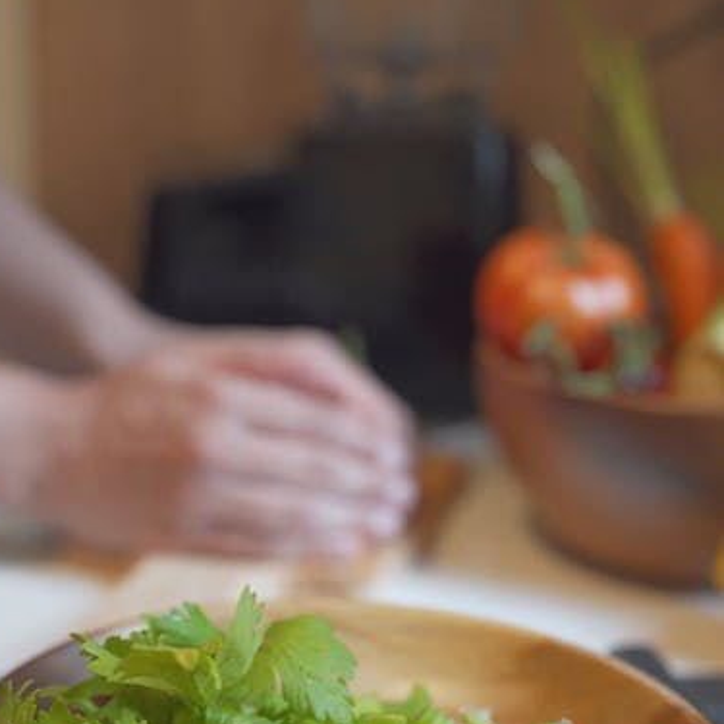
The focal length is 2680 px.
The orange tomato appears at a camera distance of 105.8 centimetres.
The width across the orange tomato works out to 6.9 centimetres.
